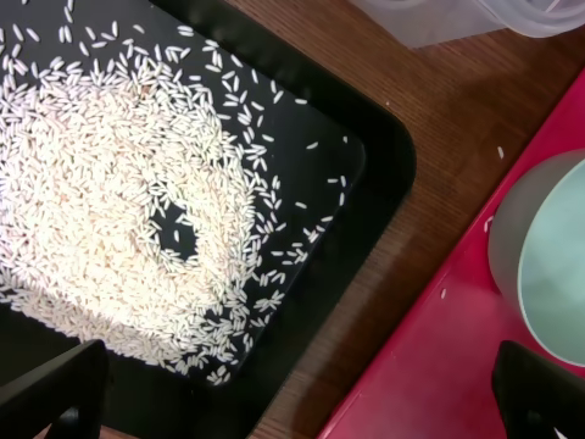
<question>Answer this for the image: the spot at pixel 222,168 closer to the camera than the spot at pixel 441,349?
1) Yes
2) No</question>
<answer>1</answer>
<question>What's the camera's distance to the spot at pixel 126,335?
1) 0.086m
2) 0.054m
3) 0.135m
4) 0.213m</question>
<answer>4</answer>
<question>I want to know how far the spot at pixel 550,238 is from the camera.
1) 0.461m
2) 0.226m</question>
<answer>2</answer>
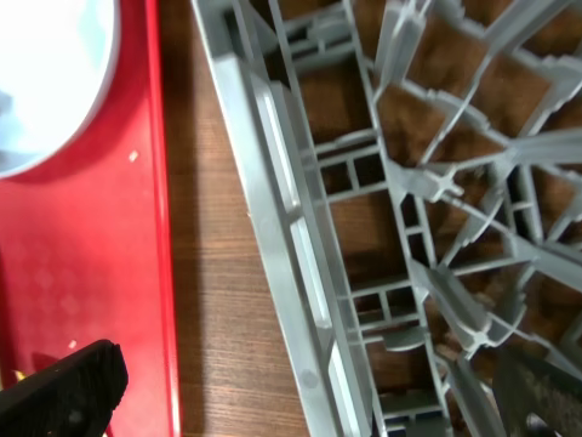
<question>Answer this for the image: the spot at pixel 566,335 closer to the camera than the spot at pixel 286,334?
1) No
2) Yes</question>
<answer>1</answer>
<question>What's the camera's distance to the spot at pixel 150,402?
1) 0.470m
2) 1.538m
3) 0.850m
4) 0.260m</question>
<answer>4</answer>
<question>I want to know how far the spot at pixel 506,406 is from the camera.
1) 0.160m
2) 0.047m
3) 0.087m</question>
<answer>3</answer>
